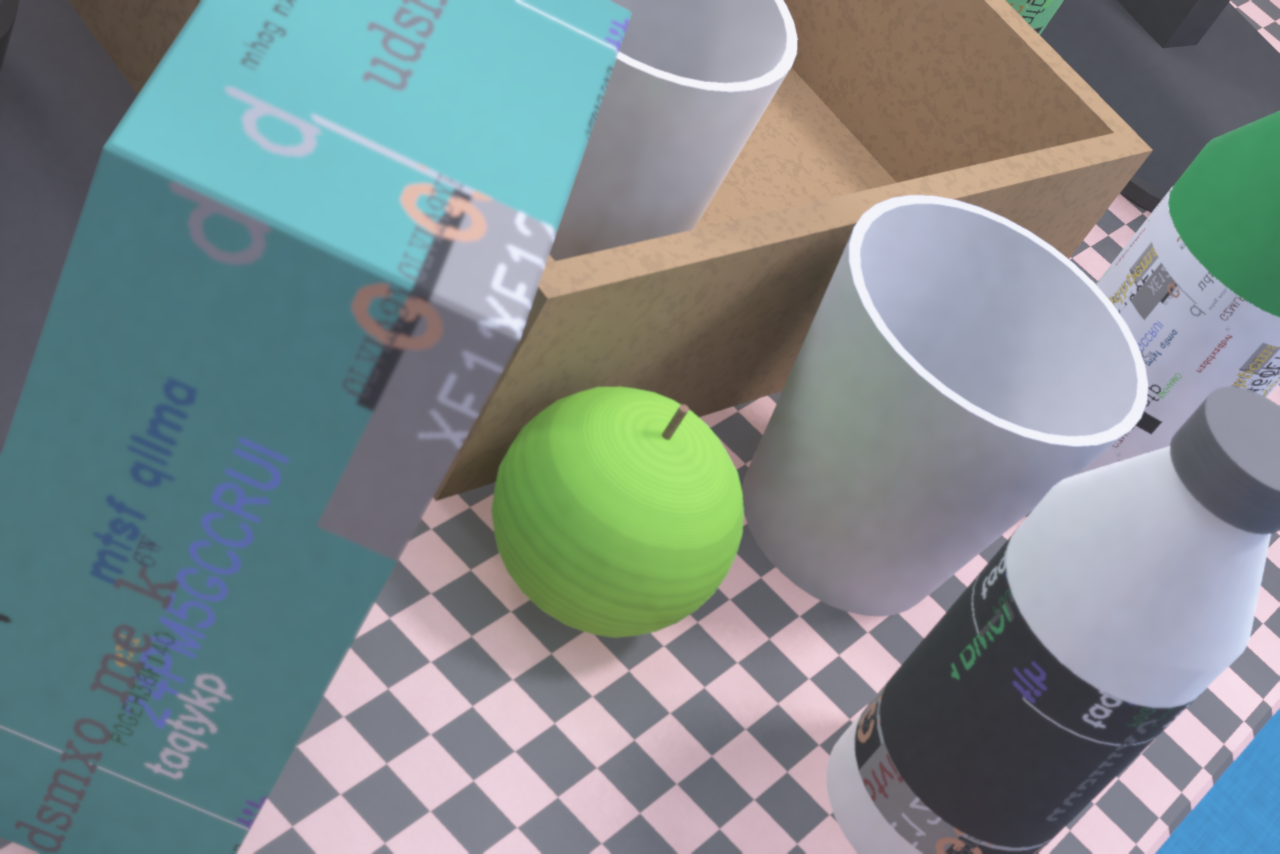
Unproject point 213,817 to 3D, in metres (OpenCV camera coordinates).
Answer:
(-0.082, 0.075, 0.404)

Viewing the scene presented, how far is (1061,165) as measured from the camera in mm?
630

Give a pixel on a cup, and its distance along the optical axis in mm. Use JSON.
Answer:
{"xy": [906, 449], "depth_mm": 520}

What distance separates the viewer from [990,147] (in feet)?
2.27

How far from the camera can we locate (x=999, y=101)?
68.7 centimetres

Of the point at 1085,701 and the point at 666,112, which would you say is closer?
the point at 1085,701

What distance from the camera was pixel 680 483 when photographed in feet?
1.62

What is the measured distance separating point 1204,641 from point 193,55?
0.818ft

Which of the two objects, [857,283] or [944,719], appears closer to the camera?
[944,719]

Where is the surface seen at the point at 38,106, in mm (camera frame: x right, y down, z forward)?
(-164, -87, 570)

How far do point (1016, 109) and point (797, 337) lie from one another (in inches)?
5.43

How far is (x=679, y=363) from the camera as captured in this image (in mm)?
562

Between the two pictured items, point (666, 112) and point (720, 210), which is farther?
point (720, 210)

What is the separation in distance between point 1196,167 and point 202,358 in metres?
0.34

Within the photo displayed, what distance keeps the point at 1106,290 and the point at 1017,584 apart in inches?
6.73

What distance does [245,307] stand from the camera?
0.32 m

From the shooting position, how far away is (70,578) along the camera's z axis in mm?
367

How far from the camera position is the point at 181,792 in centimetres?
40.1
